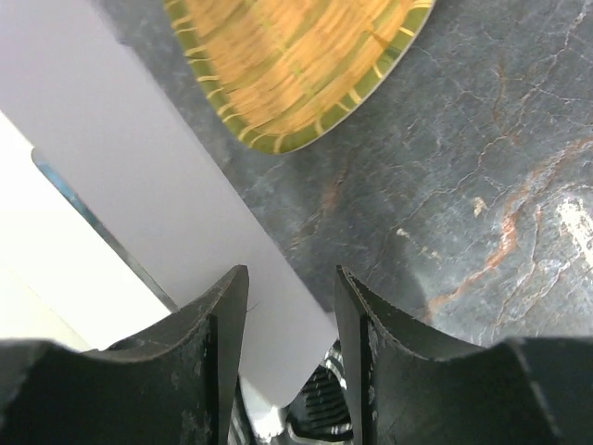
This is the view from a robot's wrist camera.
What is the distance between the camera and the spot at x=157, y=124?
[1] 39.7 centimeters
[2] 66.8 centimeters
[3] 23.6 centimeters
[4] 14.0 centimeters
Answer:
4
For my depth test, please say which of the spot at x=559, y=429 and the spot at x=346, y=90 is the farther object.
[1] the spot at x=559, y=429
[2] the spot at x=346, y=90
Answer:
2
What is the depth value of the spot at x=441, y=147?
[1] 12.2 centimeters
[2] 21.3 centimeters
[3] 37.4 centimeters
Answer:
2
I need to know if the spot at x=45, y=135 is closer than 9.2 centimeters to the camera.
[1] Yes
[2] No
Answer:
2
Where along the depth axis is the spot at x=410, y=334, counting from the camera?
[1] 4.7 centimeters
[2] 7.9 centimeters
Answer:
2
